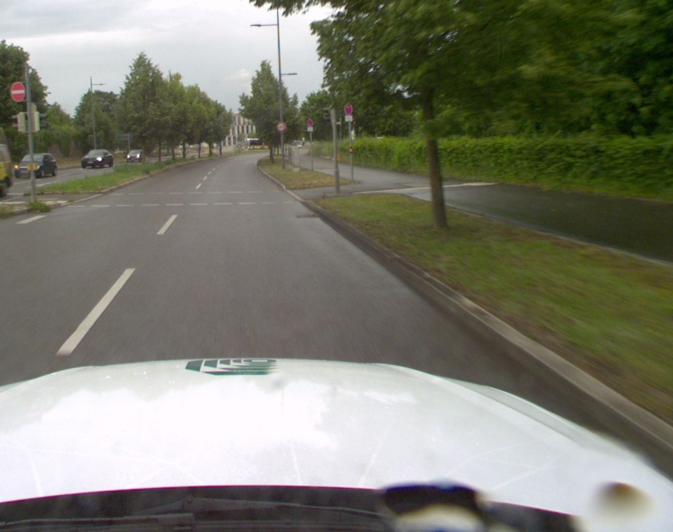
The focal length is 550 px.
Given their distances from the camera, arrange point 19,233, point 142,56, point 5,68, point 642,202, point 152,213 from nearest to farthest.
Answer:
point 19,233 < point 642,202 < point 152,213 < point 142,56 < point 5,68

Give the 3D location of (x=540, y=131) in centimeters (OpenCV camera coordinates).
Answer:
(643, -440, 1927)

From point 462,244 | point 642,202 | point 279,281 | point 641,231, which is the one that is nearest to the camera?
point 279,281

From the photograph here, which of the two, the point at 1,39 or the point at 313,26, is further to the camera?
the point at 1,39

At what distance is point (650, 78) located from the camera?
13.8m

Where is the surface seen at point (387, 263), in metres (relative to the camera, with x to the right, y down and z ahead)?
(0.58, -0.06, 7.54)

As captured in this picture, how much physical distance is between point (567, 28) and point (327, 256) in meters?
4.70

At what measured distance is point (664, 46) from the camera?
13.0m

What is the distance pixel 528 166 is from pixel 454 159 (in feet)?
16.4

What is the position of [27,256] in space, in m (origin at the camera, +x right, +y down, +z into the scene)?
(-4.60, -0.05, 7.70)

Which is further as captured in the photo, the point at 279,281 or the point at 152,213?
the point at 152,213

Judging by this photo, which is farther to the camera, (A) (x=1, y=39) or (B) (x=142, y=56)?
(A) (x=1, y=39)

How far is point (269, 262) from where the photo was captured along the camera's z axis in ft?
24.9

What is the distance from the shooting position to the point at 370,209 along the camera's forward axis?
503 inches

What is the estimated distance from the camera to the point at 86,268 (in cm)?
699

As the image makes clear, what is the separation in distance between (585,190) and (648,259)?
25.5 ft

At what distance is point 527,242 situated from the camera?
8.34m

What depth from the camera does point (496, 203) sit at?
12.8 metres

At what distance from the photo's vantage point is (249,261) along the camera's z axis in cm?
774

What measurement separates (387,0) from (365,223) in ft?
15.2

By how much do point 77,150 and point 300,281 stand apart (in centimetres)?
6411

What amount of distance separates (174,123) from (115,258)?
37774mm

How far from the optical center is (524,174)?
17.1 m
